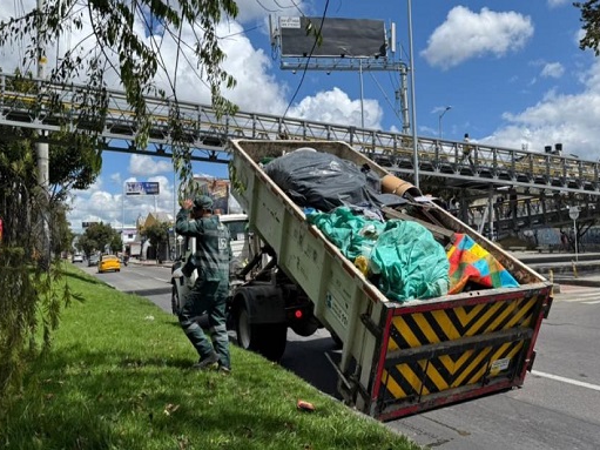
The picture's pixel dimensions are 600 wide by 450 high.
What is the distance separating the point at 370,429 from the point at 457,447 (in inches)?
35.6

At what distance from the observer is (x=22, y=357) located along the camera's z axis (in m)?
2.57

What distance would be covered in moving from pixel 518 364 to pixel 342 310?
83.1 inches

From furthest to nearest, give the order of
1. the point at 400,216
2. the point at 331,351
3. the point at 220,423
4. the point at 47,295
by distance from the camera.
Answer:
the point at 331,351 > the point at 400,216 > the point at 220,423 > the point at 47,295

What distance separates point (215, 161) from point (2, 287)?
71.6 feet

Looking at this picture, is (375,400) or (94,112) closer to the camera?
(94,112)

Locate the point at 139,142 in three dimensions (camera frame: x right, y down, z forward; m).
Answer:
(-1.03, -0.53, 3.68)

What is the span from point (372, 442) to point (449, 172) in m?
28.5

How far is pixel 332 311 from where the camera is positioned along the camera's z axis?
5.89 m

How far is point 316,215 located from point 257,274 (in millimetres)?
2843

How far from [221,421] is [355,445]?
106cm

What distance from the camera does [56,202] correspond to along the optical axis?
10.3ft

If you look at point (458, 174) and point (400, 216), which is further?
point (458, 174)

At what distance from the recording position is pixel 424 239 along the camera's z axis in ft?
18.6

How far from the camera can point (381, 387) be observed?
5.18m

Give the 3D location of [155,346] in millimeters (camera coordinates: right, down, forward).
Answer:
(-1939, 1625, 7735)

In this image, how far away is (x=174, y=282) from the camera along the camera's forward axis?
42.5 feet

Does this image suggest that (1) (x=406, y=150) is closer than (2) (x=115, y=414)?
No

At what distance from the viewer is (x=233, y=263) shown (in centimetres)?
1104

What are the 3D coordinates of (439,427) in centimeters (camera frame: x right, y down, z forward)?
(130, 187, 529)

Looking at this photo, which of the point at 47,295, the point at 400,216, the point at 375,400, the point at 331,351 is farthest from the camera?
the point at 331,351

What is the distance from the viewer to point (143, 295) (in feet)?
70.5

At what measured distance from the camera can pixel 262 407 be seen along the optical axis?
4846mm
